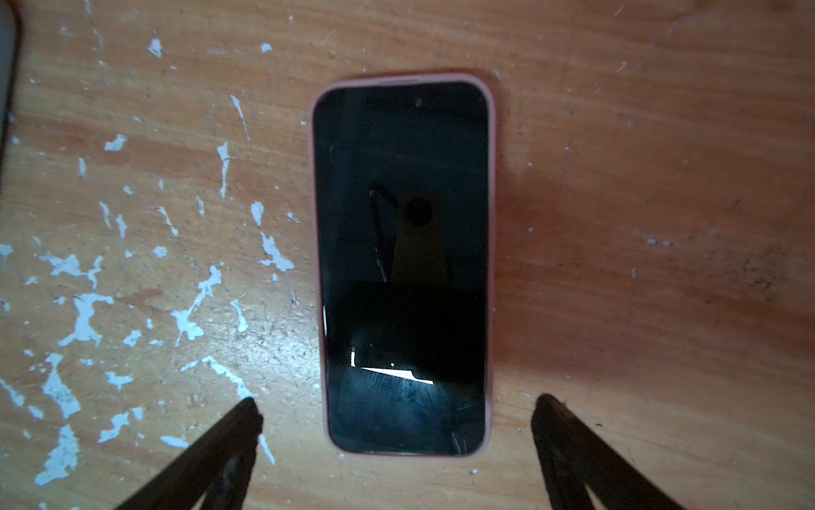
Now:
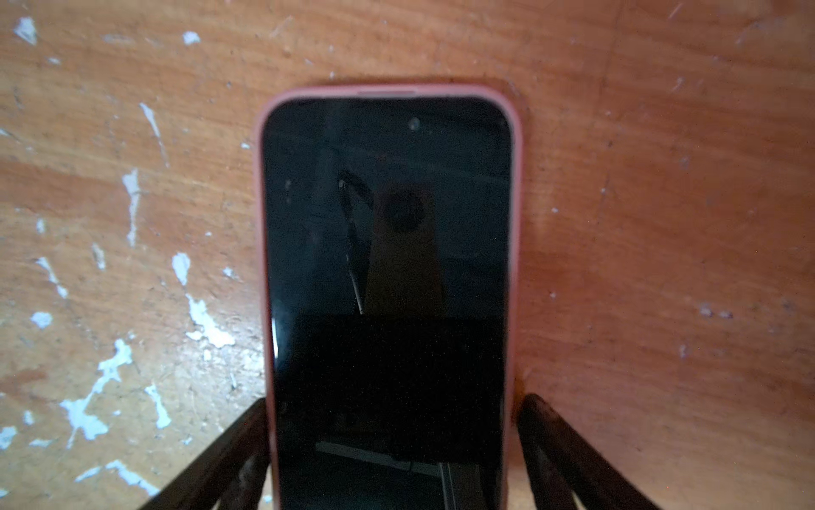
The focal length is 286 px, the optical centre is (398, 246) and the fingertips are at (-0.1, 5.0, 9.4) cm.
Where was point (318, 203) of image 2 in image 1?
[352, 163]
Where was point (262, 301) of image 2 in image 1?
[314, 237]
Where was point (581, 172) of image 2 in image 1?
[550, 135]
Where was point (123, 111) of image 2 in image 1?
[218, 101]
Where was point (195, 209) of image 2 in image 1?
[267, 169]
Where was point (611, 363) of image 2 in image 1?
[577, 282]
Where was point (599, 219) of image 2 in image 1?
[564, 170]
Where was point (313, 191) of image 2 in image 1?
[352, 152]
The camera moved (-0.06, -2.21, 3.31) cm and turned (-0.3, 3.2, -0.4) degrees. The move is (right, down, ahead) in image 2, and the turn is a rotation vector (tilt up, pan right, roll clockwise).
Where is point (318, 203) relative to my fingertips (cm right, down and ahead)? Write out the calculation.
Match in image 1: (352, 163)
Lens distortion: small, but non-square pixels can throw off triangulation
Depth by eye: about 8.4 cm
Right of the camera = (x - centre x) * depth / focal length = (318 - 398) * 8.4 / 286 = -2.3 cm
Down from the camera = (y - centre y) * depth / focal length = (203 - 246) * 8.4 / 286 = -1.3 cm
Offset = (right, down, depth) - fingertips = (-2.3, -1.3, 8.4) - (-0.1, 5.0, 9.4) = (-2.2, -6.3, -1.0) cm
Between the fingers? no
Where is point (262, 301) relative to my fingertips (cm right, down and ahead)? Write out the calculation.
Match in image 1: (314, 237)
Lens distortion: small
With the camera's turn undone = (314, 237) rotated by (0.3, -3.2, 0.4) degrees = (296, 235)
Shift in y = 235 - 301 = -66 px
Pixels from centre = 235 - 246 = -11 px
Depth = (focal length * move down - pixels from centre * move ahead) / shift = (286 * (-2.21) - (-11) * 3.31) / (-66) = (-632.06 - (-36.41)) / (-66) = -595.65 / (-66) = 9.0 cm
Right of the camera = (x - centre x) * depth / focal length = (262 - 398) * 9.0 / 286 = -4.3 cm
Down from the camera = (y - centre y) * depth / focal length = (301 - 246) * 9.0 / 286 = 1.7 cm
Offset = (right, down, depth) - fingertips = (-4.3, 1.7, 9.0) - (-0.1, 5.0, 9.4) = (-4.2, -3.3, -0.4) cm
Between the fingers? no
